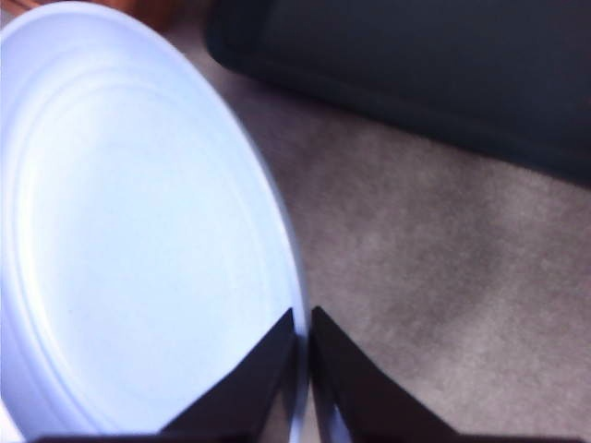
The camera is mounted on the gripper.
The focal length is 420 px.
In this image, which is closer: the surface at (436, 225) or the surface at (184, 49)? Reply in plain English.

Pretty sure it's the surface at (436, 225).

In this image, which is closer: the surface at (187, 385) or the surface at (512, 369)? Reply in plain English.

Pretty sure it's the surface at (187, 385).

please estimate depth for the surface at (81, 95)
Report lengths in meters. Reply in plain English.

Approximately 0.166 m.

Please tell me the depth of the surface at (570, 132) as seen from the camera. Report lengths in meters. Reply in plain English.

0.186 m from the camera.

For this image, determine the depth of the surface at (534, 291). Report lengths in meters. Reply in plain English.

Roughly 0.189 m.

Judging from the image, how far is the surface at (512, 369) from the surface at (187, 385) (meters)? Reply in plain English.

My estimate is 0.142 m.

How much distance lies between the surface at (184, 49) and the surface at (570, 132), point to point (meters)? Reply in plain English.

0.239 m

